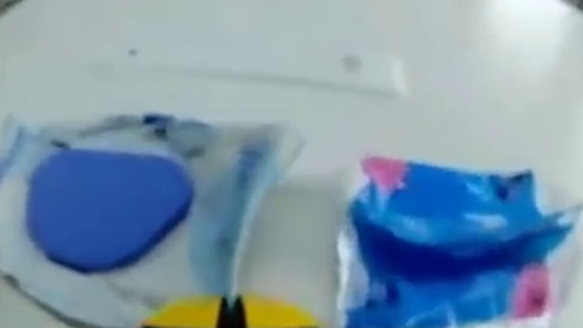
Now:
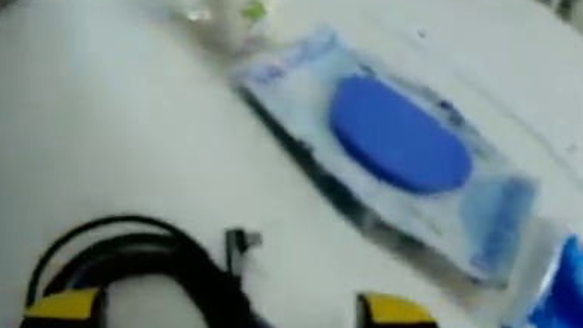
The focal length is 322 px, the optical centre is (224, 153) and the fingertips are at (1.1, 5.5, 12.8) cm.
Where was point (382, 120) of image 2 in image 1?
[74, 200]
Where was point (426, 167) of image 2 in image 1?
[129, 223]
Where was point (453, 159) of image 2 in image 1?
[163, 187]
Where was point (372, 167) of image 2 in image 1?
[74, 265]
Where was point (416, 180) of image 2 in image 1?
[118, 251]
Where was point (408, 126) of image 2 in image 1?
[103, 184]
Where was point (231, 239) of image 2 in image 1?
out of view
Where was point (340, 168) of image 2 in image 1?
[44, 288]
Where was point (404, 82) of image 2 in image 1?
[95, 130]
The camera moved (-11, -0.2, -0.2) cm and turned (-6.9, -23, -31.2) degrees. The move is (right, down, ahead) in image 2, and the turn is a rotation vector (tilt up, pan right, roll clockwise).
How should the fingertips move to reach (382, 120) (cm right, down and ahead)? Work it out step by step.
In image 1: (74, 200)
Lens distortion: too large to triangulate
Depth ≈ 18.5 cm
Right of the camera ≈ 10.0 cm
Down from the camera ≈ -2.1 cm
Offset = (right, down, depth) − fingertips = (10.0, -2.1, 18.5) − (1.1, 5.5, 12.8) = (8.9, -7.6, 5.7) cm
Between the fingers? no
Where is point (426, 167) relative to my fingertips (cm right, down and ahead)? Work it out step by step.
In image 1: (129, 223)
Lens distortion: too large to triangulate
Depth ≈ 16.0 cm
Right of the camera ≈ 11.7 cm
Down from the camera ≈ 0.8 cm
Offset = (right, down, depth) − fingertips = (11.7, 0.8, 16.0) − (1.1, 5.5, 12.8) = (10.6, -4.7, 3.2) cm
Between the fingers? no
